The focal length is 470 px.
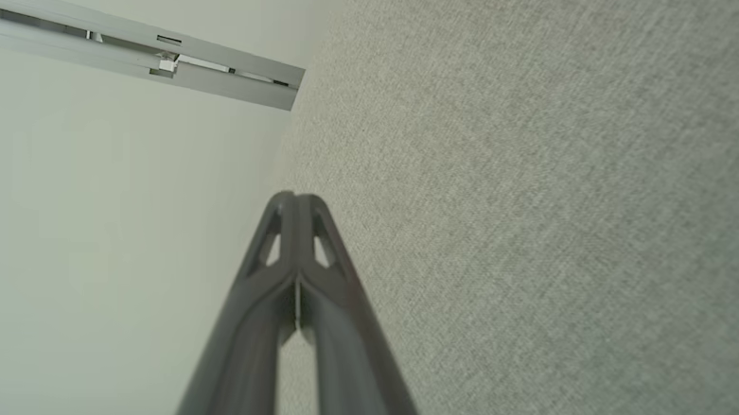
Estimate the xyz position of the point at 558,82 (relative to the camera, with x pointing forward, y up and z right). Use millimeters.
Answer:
(164, 41, 61)

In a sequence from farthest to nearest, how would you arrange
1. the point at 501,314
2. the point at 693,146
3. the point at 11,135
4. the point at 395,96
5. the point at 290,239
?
the point at 11,135 → the point at 395,96 → the point at 501,314 → the point at 693,146 → the point at 290,239

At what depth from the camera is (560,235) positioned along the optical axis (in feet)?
0.52

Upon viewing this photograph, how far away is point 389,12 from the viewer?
269 millimetres

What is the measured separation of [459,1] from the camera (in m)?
0.21

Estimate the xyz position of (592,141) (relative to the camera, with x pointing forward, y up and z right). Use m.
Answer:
(0.153, 0.020, 0.065)

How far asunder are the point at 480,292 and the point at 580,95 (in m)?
0.07

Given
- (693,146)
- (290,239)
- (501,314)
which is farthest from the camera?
(501,314)

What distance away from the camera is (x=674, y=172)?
0.13 meters

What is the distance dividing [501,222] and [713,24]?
82 millimetres

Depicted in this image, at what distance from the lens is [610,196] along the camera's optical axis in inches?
5.78

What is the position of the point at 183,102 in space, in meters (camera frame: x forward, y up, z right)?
(0.594, 0.142, -0.252)

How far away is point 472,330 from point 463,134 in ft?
0.25

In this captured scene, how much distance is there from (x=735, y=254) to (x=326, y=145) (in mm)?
232

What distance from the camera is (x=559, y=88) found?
164mm

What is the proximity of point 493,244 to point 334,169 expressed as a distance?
14.4cm

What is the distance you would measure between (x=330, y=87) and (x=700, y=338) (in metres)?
0.26

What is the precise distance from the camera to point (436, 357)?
0.20 meters

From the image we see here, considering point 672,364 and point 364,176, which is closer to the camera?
point 672,364

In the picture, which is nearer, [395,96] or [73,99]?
[395,96]

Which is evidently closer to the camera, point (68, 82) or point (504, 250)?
point (504, 250)

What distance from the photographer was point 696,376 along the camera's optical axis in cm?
12.7

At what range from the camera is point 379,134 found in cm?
25.7
